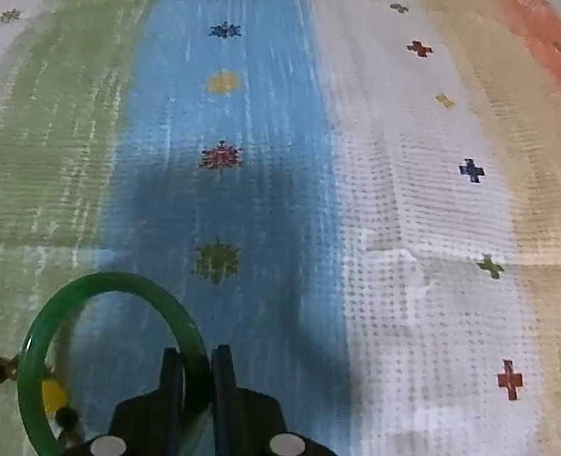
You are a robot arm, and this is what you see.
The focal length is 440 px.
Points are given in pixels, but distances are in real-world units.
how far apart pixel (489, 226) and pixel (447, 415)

The direct distance between pixel (489, 226) and pixel (447, 415) works out to 10.5 centimeters.

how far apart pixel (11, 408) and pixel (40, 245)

The direct distance between pixel (11, 408) and pixel (40, 245) works out to 8.2 centimeters.

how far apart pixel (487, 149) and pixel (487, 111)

The direct distance between pixel (487, 149) and pixel (487, 111) works out to 3.8 centimeters.

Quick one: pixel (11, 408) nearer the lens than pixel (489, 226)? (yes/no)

Yes

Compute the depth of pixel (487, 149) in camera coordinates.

From the lens, pixel (487, 149) is about 25.2 centimeters away.

